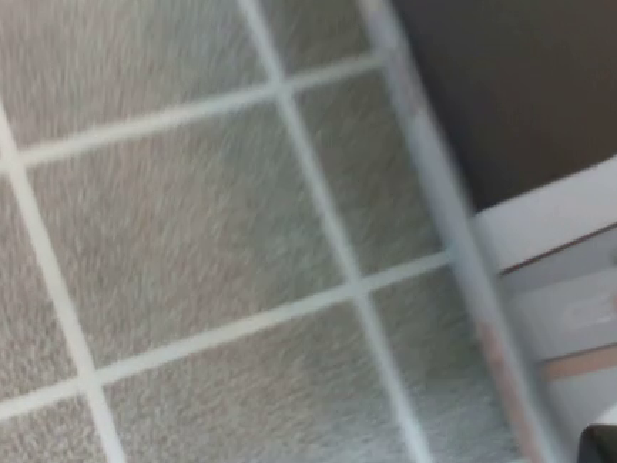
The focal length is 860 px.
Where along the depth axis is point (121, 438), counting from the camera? 13.1 cm.
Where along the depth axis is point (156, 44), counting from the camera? 14.6 cm.
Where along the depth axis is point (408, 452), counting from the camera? 13.8 cm.
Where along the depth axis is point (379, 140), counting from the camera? 15.0 cm.
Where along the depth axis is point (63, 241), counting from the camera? 13.6 cm.
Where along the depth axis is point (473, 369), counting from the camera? 14.4 cm.
